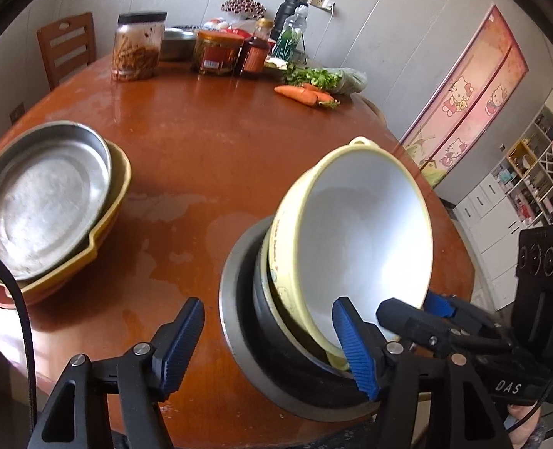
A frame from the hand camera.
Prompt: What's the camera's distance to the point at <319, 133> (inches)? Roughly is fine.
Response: roughly 15 inches

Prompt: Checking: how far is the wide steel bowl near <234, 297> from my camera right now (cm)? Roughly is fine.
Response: roughly 11 centimetres

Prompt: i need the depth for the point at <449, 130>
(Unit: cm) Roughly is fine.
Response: roughly 150 centimetres

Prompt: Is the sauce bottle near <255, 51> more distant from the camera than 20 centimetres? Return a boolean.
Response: true

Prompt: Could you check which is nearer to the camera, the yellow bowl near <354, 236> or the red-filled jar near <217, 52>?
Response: the yellow bowl

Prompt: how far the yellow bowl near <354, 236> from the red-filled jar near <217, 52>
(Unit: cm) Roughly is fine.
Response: roughly 46 centimetres

